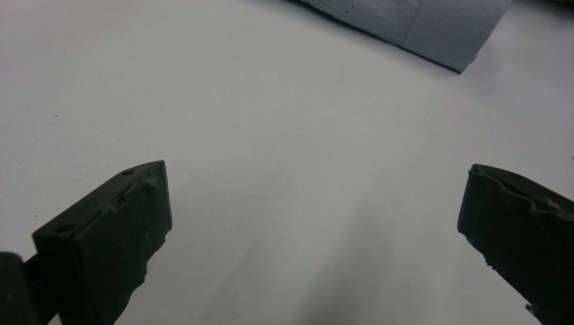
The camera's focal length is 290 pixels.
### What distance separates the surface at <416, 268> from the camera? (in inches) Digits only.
5.4

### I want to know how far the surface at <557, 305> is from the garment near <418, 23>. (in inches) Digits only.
8.6

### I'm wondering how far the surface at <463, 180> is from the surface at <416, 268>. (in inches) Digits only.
2.7

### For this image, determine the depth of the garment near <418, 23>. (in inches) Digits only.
8.8

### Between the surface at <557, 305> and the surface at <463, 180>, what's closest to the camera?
surface at <557, 305>

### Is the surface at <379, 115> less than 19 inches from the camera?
yes

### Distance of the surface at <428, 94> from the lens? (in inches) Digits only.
8.6

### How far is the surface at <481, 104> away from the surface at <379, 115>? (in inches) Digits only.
3.3

